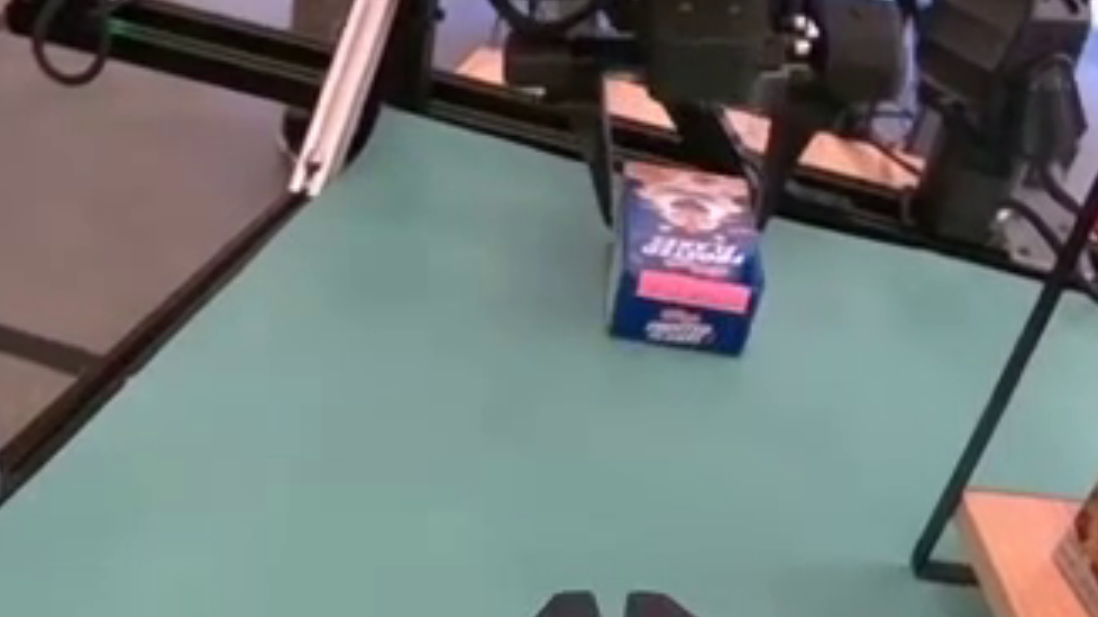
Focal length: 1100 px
How much distance separates the camera from the small blue box @ x=685, y=251? (Unit: meters) Roughly is fine. 0.54 m.
Width of the small blue box @ x=685, y=251 greater than 0.04 m? Write 1 for yes and 0 for no. 1
